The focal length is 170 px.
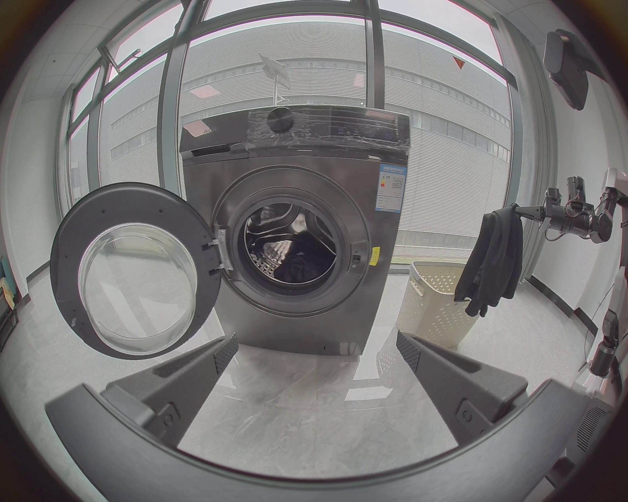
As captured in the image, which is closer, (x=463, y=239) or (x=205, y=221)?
(x=205, y=221)

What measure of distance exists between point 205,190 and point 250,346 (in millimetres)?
641

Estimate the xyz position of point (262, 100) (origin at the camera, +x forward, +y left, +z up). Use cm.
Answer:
(86.7, 34.4, 99.5)

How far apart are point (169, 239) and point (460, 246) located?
1.925 metres

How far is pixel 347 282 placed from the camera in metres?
0.486

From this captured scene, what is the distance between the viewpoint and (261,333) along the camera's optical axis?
60.1 centimetres

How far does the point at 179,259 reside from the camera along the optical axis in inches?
13.02

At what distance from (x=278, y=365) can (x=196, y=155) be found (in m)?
0.774

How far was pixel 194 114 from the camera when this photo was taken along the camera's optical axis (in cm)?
88.6

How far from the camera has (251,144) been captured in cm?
33.7

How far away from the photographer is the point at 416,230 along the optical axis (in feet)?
4.005

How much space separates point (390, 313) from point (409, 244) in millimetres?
653

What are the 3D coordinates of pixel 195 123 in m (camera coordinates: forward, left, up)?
(0.318, 0.307, 0.329)

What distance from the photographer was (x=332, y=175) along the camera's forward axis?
1.189ft

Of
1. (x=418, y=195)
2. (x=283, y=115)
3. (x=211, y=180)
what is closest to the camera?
(x=283, y=115)

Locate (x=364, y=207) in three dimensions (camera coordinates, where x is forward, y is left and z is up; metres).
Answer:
(0.388, -0.121, 0.102)

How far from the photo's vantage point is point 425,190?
3.580 feet

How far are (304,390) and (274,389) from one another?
4.32 inches

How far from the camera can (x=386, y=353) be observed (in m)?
0.645

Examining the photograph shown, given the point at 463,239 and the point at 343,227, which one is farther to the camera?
the point at 463,239

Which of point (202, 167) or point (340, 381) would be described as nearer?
point (202, 167)

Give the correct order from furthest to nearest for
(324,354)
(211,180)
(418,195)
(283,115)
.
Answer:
1. (418,195)
2. (324,354)
3. (211,180)
4. (283,115)

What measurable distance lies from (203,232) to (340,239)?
355 mm
